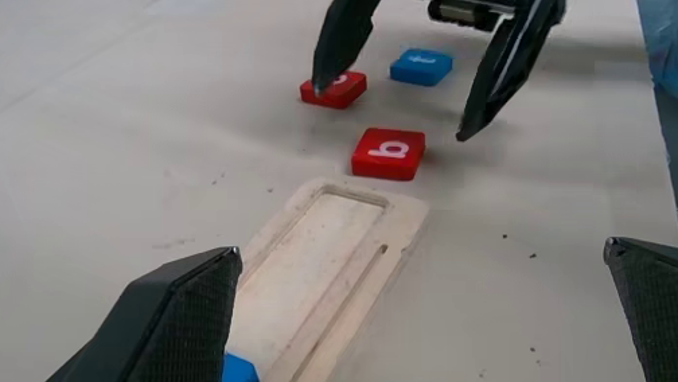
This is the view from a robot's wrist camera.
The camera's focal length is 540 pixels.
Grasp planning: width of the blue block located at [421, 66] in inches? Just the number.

1.4

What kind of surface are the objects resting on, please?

A plain, light-coloured flat surface.

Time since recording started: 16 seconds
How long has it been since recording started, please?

16 seconds.

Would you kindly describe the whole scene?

A pale wooden tray with recessed sections lies on a light surface, with two red blocks and a blue block beyond it. The red blocks have white markings, and part of another blue object shows at the bottom edge. Black gripper parts are visible at the top and at both lower sides, and a few dark specks are scattered around.

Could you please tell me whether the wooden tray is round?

No, it's rectangular with rounded corners.

